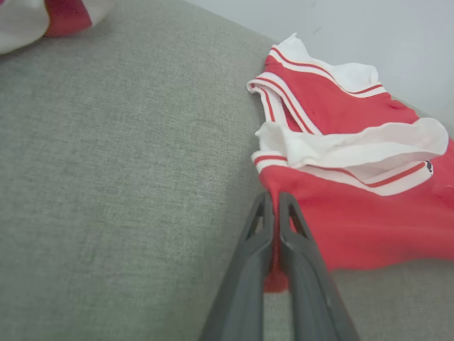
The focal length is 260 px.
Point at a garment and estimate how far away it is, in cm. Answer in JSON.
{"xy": [406, 198], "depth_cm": 18.4}
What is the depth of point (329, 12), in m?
0.496
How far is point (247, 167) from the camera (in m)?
0.156
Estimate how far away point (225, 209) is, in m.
0.134
